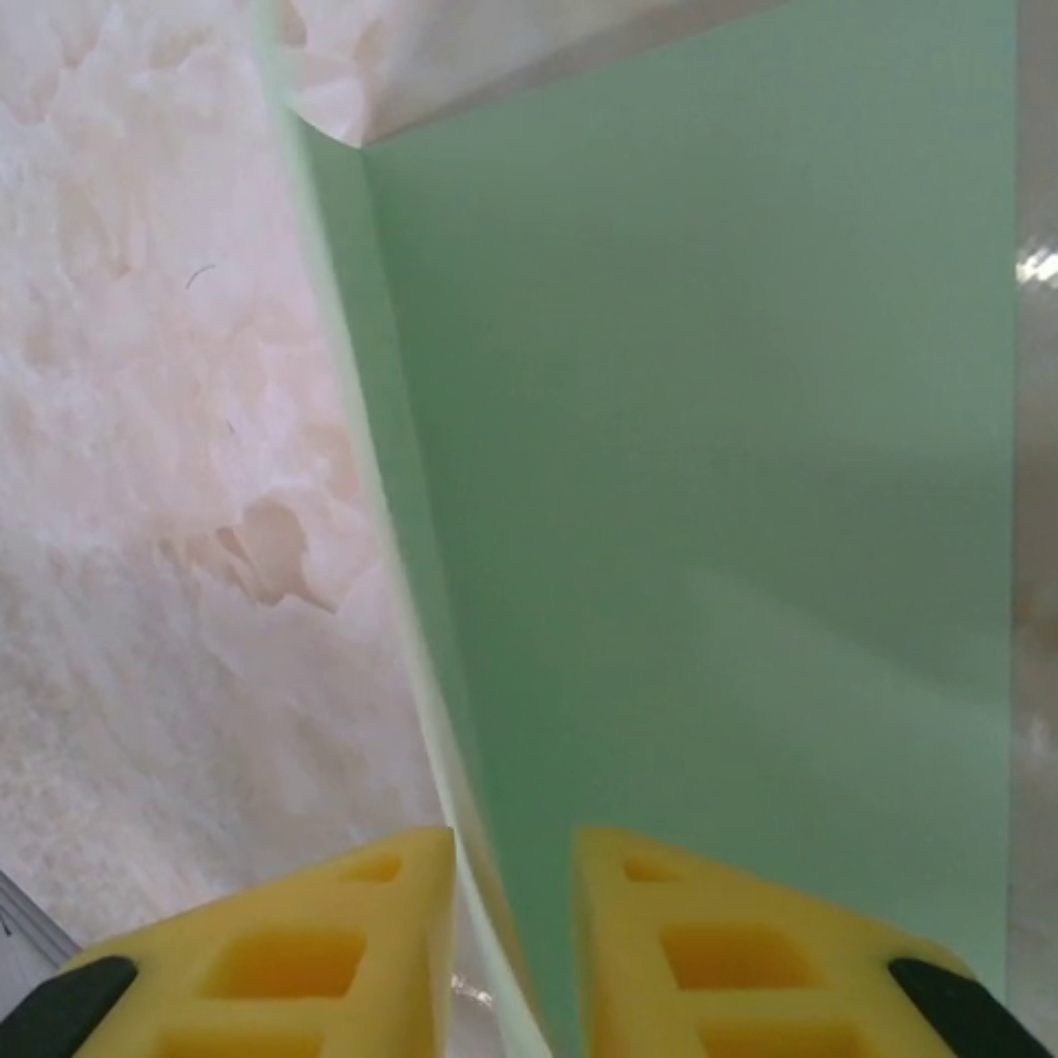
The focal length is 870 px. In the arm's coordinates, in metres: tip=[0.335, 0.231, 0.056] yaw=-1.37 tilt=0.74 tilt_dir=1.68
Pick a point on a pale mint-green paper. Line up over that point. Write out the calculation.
Pale mint-green paper: pixel (677, 298)
Going straight down, the gripper lands at: (735, 686)
Offset right in the picture ≈ -0.014 m
Offset up in the picture ≈ 0.054 m
Picture right, in the arm's axes = (cos(yaw), sin(yaw)) = (cos(-1.37), sin(-1.37)) = (0.199, -0.980)
Picture up, in the arm's axes = (-sin(yaw), cos(yaw)) = (0.980, 0.199)
Move = offset right × picture right + offset up × picture up = -0.014 × (0.199, -0.980) + 0.054 × (0.980, 0.199) = (0.050, 0.024) m
Target = tip + move = (0.335, 0.231) + (0.050, 0.024) = (0.385, 0.255) m
Length of the move = √(0.050² + 0.024²) = 0.055 m
Lined up already (within 0.02 m)? 0.055 ≥ 0.02, so no
